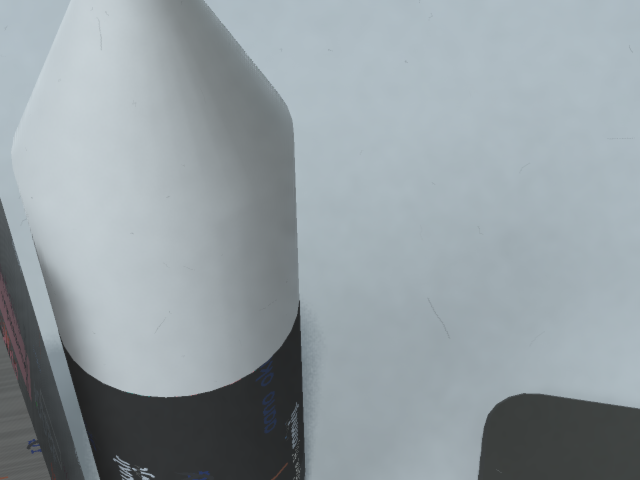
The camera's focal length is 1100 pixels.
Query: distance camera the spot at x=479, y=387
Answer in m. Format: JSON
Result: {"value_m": 0.56}
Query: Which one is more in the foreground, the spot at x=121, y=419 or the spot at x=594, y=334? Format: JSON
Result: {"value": "spot at x=121, y=419"}
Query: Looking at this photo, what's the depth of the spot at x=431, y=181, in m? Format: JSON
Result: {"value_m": 0.67}
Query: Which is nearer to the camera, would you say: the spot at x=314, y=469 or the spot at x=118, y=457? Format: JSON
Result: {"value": "spot at x=118, y=457"}
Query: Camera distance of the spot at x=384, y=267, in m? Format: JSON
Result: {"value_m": 0.62}
